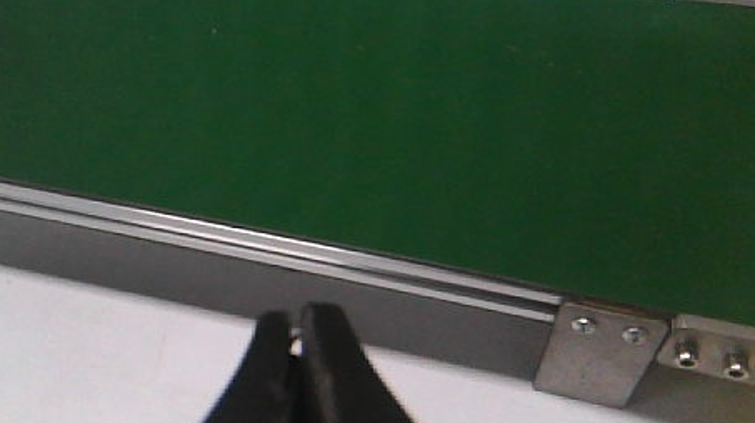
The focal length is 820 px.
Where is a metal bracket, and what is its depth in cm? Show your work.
Location: (599, 352)
Edges: (551, 336), (645, 369)
Apparent size = √((645 - 551)² + (369 - 336)²) = 100 px
Real size ≈ 3.4 cm
Depth = focal length · real size / apparent size = 820 · 3.4 / 100 = 27.9 cm
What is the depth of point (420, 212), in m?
0.29
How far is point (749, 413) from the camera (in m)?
0.31
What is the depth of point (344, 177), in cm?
30.1
